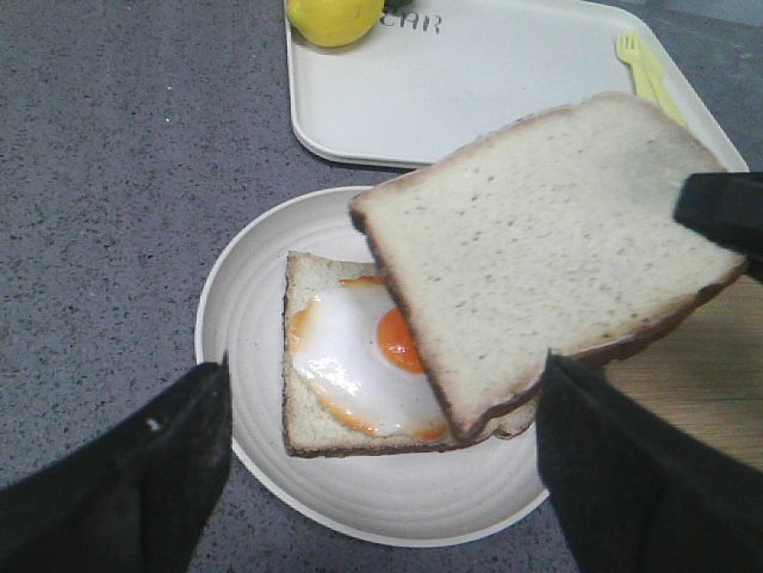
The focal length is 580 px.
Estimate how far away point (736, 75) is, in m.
0.623
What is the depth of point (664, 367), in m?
0.336
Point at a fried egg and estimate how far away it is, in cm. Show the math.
Pixel: (351, 343)
Opposite edges: (327, 288), (386, 434)
Span in pixels = √((386 - 327)² + (434 - 288)²) = 157 px
Actual span ≈ 7.8 cm
Distance = focal length × actual span / span in pixels = 580 × 7.8 / 157 = 28.8 cm
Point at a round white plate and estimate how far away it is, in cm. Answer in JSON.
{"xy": [409, 500], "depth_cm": 26.7}
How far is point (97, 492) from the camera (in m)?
0.069
